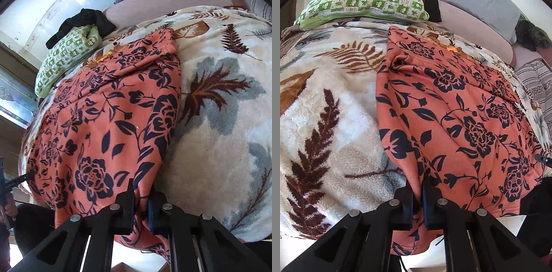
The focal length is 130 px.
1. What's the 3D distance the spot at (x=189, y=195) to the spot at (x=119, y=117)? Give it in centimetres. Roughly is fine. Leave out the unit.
13
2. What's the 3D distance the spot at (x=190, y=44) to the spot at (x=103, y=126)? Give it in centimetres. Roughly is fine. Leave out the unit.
26
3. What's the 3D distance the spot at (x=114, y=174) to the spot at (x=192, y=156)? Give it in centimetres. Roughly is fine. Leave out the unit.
9
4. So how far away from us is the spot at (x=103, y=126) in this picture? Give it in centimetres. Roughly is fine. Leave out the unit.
19
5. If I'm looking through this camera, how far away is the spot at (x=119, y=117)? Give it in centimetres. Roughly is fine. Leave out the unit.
18
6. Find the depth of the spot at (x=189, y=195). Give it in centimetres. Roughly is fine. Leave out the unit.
10
